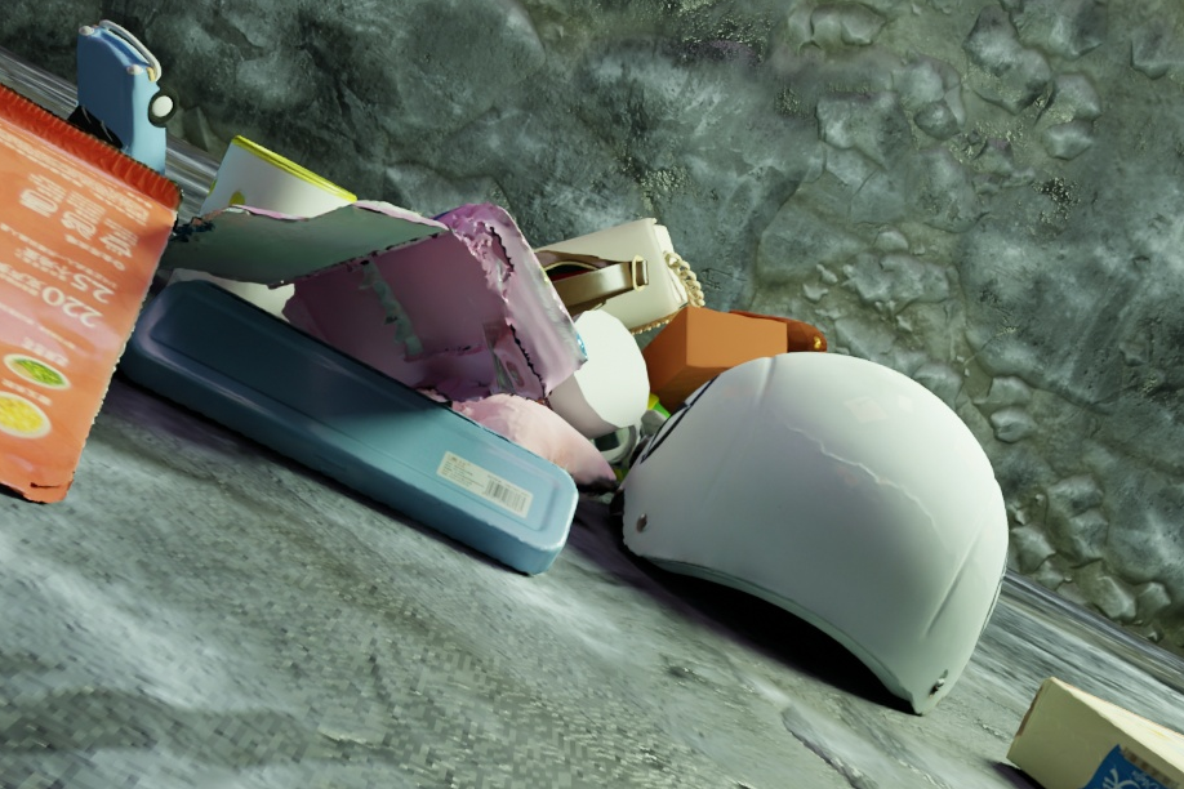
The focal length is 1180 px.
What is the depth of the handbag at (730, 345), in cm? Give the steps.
Endpoints: (652, 393), (817, 327)
Real size ≈ 13.7 cm
Size in pixels = √((817 - 652)² + (393 - 327)²) = 178 px
Depth = focal length · real size / size in pixels = 1180 · 13.7 / 178 = 90.8 cm
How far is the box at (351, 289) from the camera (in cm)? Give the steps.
Endpoints: (159, 265), (547, 276)
Real size ≈ 18.2 cm
Size in pixels = √((547 - 159)² + (276 - 265)²) = 388 px
Depth = focal length · real size / size in pixels = 1180 · 18.2 / 388 = 55.4 cm
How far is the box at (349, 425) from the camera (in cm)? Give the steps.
Endpoints: (141, 315), (568, 532)
Real size ≈ 22.1 cm
Size in pixels = √((568 - 141)² + (532 - 315)²) = 479 px
Depth = focal length · real size / size in pixels = 1180 · 22.1 / 479 = 54.4 cm
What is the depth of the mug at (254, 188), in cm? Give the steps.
Endpoints: (294, 162), (229, 292)
Real size ≈ 9.2 cm
Size in pixels = √((294 - 229)² + (292 - 162)²) = 145 px
Depth = focal length · real size / size in pixels = 1180 · 9.2 / 145 = 74.9 cm
